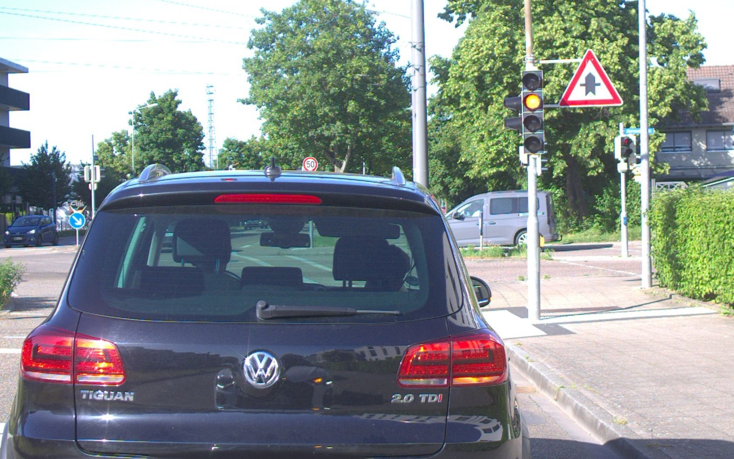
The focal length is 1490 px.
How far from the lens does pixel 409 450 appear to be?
465 cm

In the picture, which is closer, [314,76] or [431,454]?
[431,454]

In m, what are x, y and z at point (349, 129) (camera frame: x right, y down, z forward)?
(-0.79, -4.49, 67.34)

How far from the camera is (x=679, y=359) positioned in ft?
45.3

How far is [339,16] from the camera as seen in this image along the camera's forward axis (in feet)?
224

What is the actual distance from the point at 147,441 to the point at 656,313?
52.0ft

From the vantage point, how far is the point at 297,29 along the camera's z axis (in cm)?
6822

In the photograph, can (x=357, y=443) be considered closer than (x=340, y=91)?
Yes

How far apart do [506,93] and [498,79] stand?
3.00 m

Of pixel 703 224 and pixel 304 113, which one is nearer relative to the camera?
pixel 703 224

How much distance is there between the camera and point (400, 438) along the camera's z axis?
462 cm

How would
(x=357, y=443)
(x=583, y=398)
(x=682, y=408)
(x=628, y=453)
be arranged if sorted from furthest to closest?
(x=583, y=398) > (x=682, y=408) > (x=628, y=453) > (x=357, y=443)

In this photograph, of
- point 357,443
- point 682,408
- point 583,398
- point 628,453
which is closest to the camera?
point 357,443

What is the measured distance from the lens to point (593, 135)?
1934 inches

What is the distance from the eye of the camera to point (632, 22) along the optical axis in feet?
165

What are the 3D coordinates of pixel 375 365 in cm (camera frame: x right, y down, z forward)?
(3, 42, 467)

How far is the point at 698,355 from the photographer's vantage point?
1418 centimetres

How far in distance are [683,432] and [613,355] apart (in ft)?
15.9

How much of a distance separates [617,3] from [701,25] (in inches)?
140

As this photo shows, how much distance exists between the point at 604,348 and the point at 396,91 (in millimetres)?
53997

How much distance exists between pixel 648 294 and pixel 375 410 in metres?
18.6

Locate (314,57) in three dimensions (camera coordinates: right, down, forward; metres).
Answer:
(-2.36, -7.73, 67.38)

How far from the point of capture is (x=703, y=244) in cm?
2085
